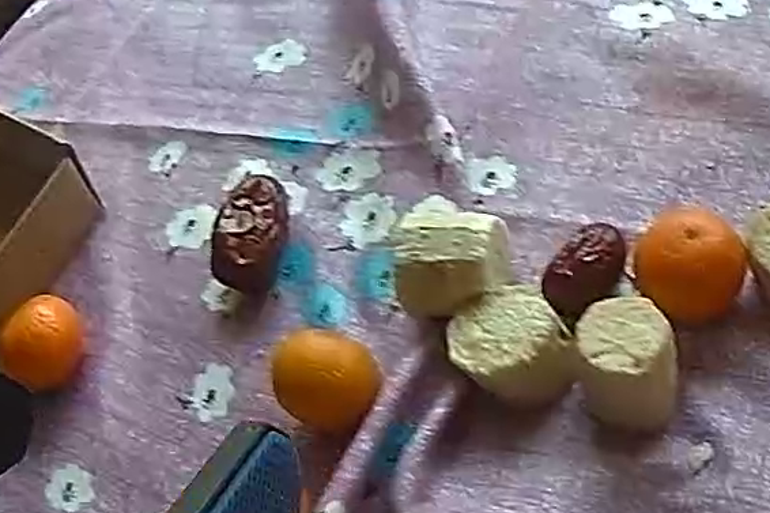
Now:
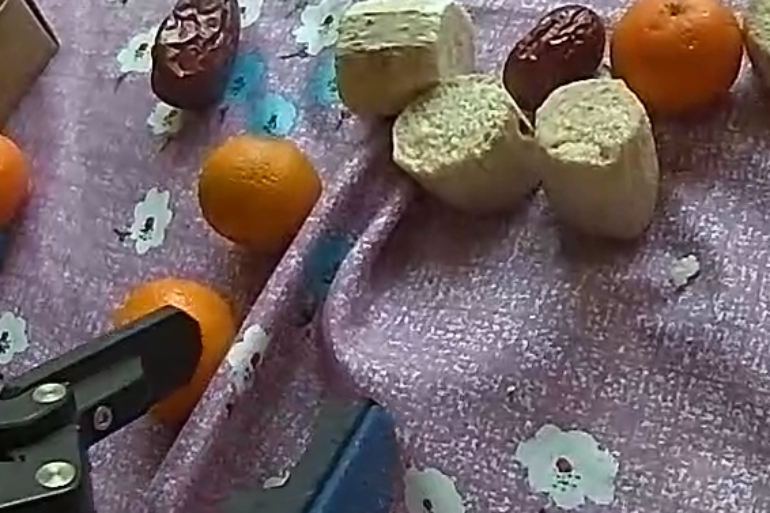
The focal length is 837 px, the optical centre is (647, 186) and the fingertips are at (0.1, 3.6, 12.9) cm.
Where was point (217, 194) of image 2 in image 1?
[290, 381]
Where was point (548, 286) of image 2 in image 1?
[587, 469]
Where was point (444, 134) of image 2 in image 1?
[494, 339]
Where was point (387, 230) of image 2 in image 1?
[444, 420]
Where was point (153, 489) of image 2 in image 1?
out of view
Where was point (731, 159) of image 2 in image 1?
[737, 360]
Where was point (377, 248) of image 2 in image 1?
[437, 435]
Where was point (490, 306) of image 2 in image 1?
[538, 486]
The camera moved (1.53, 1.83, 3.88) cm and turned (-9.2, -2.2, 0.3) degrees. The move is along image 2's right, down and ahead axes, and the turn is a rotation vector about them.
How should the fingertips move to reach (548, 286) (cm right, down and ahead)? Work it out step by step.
Match in image 1: (587, 469)
Lens distortion: small
With the camera's turn undone = (587, 469) rotated by (9.2, 2.2, -0.3) degrees = (622, 326)
Disparity in x = 622 - 548 = 74 px
Pixels from centre = 622 - 647 = -25 px
Depth = (focal length × move right - pixels from centre × move ahead) / disparity = (837 × 1.53 - (-25) × 3.88) / 74 = (1280.61 - (-97)) / 74 = 1377.61 / 74 = 18.6 cm
Right of the camera = (x - centre x) × depth / focal length = (548 - 647) × 18.6 / 837 = -2.2 cm
Down from the camera = (y - centre y) × depth / focal length = (286 - 186) × 18.6 / 837 = 2.2 cm
From the fingertips = (right, down, depth) - fingertips = (-2.2, 2.2, 18.6) - (0.1, 3.6, 12.9) = (-2.3, -1.4, 5.7) cm
If I closed now, would that point be between the fingertips? no
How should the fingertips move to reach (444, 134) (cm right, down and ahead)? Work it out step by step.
Match in image 1: (494, 339)
Lens distortion: small
With the camera's turn undone = (494, 339) rotated by (9.2, 2.2, -0.3) degrees = (530, 203)
Disparity in x = 530 - 444 = 86 px
Pixels from centre = 530 - 647 = -117 px
Depth = (focal length × move right - pixels from centre × move ahead) / disparity = (837 × 1.53 - (-117) × 3.88) / 86 = (1280.61 - (-453.96)) / 86 = 1734.57 / 86 = 20.2 cm
Right of the camera = (x - centre x) × depth / focal length = (444 - 647) × 20.2 / 837 = -4.9 cm
Down from the camera = (y - centre y) × depth / focal length = (134 - 186) × 20.2 / 837 = -1.3 cm
From the fingertips = (right, down, depth) - fingertips = (-4.9, -1.3, 20.2) - (0.1, 3.6, 12.9) = (-5.0, -4.9, 7.3) cm
If I closed now, would that point be between the fingertips? no
